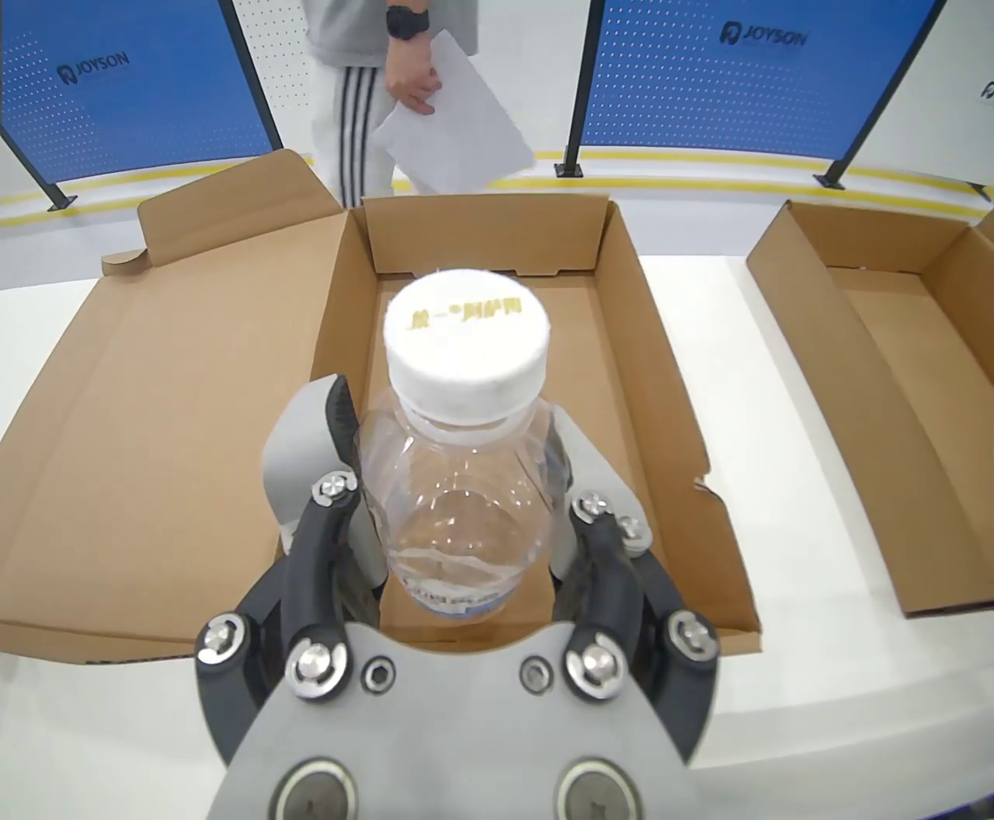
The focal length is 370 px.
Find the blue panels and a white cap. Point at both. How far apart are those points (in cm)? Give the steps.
Blue panels: at (699, 85), depth ≈ 161.1 cm
White cap: at (466, 342), depth ≈ 8.1 cm
Gap across the image ≈ 185.7 cm
Depth gap = 161.1 − 8.1 = 153.0 cm
Straight-line distance = √(gap across the image² + depth gap²) = √(185.7² + 153.0²) = 240.6 cm
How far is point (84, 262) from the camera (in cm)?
163.9
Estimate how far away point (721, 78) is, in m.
1.578
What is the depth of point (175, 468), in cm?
20.9
